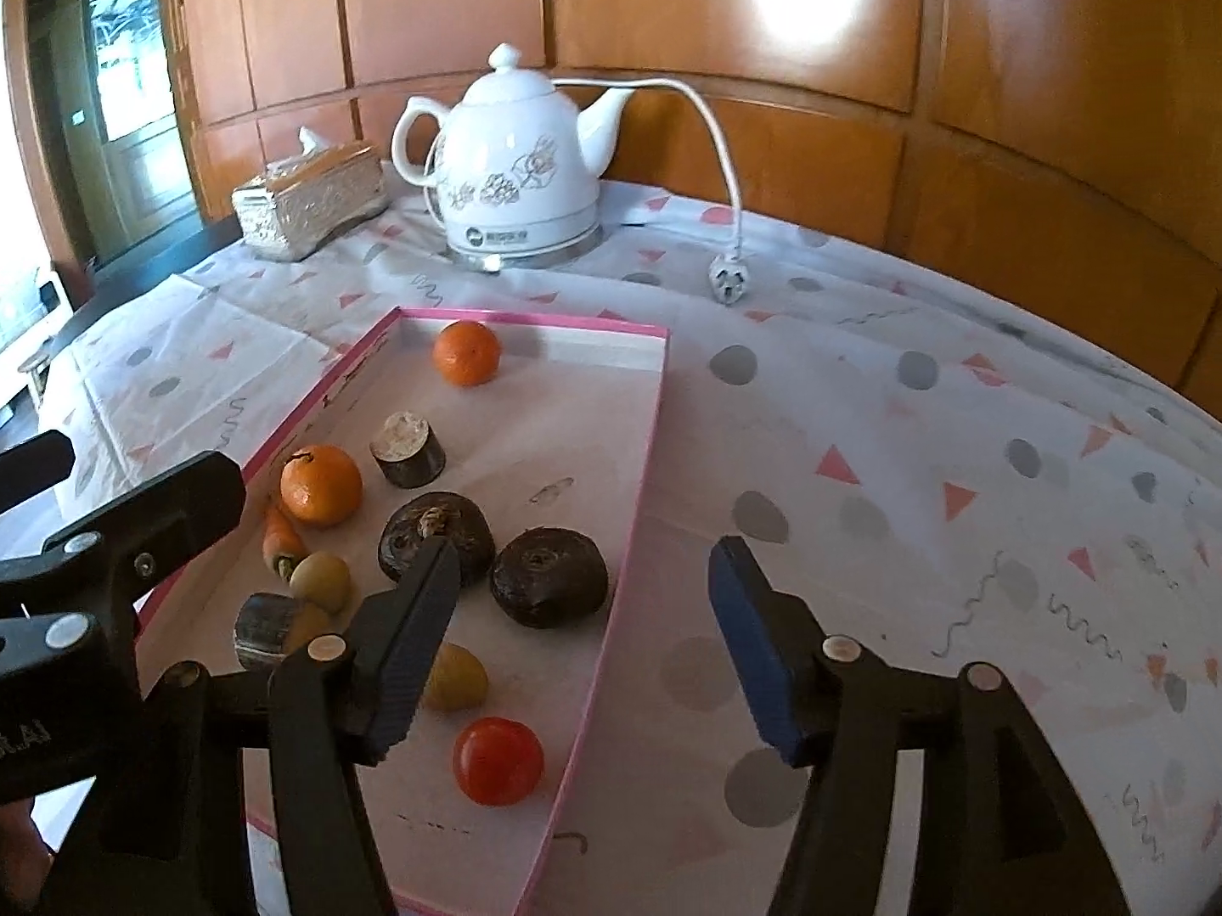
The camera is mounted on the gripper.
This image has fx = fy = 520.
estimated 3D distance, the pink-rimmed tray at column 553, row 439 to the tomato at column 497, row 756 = 6.5 inches.
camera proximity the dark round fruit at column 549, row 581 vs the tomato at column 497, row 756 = The tomato.
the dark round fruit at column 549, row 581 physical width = 1.6 inches.
